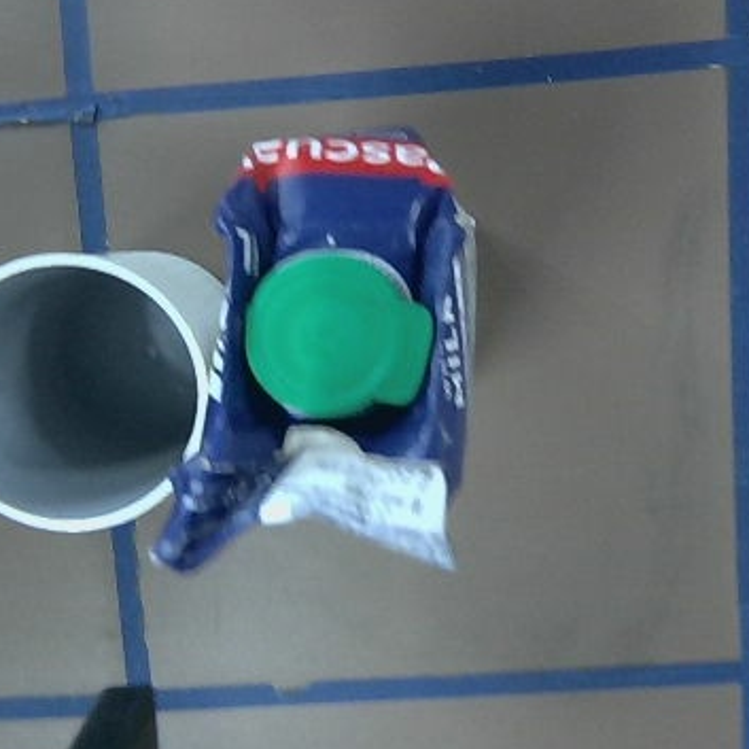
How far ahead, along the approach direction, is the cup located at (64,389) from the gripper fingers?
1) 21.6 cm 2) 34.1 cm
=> 1
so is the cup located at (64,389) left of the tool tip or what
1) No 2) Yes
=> 2
